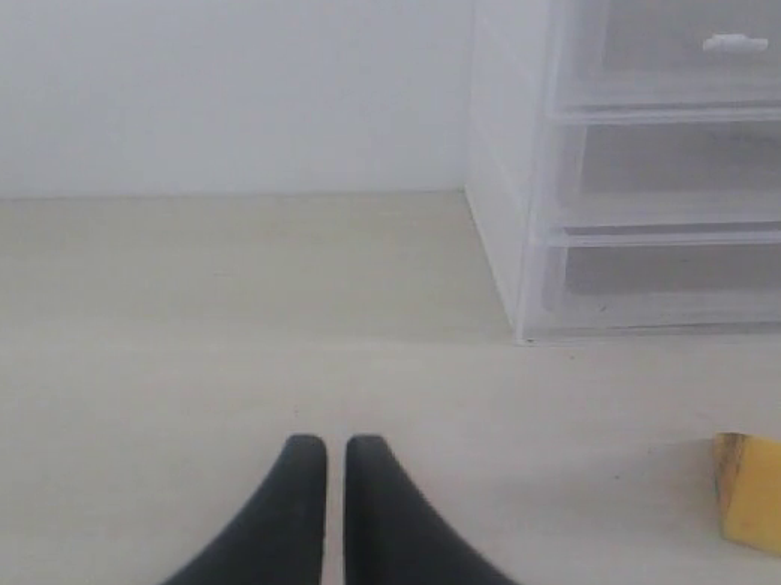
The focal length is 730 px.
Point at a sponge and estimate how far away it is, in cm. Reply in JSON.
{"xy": [771, 491], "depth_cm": 32.5}
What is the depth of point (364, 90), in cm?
63.9
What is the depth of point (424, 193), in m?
0.686
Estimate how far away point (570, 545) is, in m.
0.339
